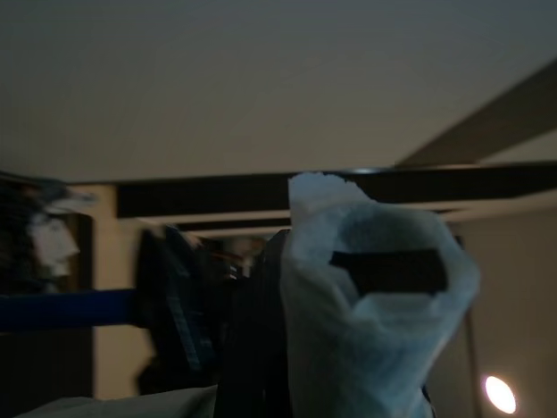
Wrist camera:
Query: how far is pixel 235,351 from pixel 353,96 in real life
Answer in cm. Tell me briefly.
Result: The segment joining pixel 353,96 and pixel 235,351 has a length of 40.0 centimetres.
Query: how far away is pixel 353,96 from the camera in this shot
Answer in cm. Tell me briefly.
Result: From where the picture was taken, pixel 353,96 is about 42.8 centimetres away.
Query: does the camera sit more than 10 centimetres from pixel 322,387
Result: no
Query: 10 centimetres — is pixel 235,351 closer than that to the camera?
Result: yes
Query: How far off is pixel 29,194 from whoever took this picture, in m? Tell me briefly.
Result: Pixel 29,194 is at a depth of 0.755 metres.
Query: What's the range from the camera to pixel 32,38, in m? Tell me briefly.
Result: The camera is separated from pixel 32,38 by 0.288 metres.
